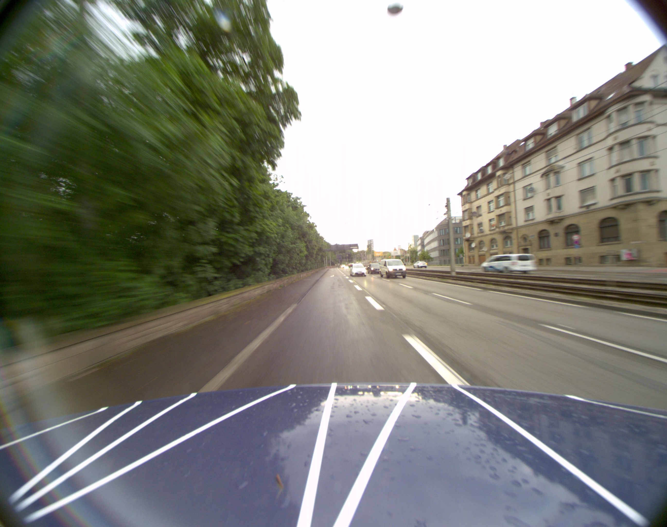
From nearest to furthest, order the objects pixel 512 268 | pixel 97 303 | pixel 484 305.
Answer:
pixel 97 303, pixel 484 305, pixel 512 268

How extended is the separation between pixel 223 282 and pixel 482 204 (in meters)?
47.9

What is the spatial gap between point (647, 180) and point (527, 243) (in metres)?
13.4

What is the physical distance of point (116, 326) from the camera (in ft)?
13.8

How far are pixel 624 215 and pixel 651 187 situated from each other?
2.77 meters

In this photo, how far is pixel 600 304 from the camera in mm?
7877

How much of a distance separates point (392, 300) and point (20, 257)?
989 cm

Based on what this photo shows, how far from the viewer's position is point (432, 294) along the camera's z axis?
1186 cm

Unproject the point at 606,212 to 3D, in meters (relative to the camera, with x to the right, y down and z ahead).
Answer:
(28.25, -5.53, 24.32)

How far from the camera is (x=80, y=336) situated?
140 inches

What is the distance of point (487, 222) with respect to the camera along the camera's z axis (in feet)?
140

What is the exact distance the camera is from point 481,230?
1719 inches

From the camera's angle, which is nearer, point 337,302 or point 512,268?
point 337,302

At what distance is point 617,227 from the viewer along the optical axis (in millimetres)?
23622

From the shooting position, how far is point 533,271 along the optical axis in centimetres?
2007

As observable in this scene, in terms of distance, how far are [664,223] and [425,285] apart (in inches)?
922

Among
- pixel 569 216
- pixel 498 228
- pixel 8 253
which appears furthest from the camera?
pixel 498 228

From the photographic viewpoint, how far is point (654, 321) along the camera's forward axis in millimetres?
5852

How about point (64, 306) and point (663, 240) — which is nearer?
point (64, 306)

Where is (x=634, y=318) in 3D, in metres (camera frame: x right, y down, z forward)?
(7.90, 1.37, 6.16)

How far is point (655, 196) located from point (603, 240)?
5417mm

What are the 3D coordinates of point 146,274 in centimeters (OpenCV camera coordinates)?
(-472, 22, 589)
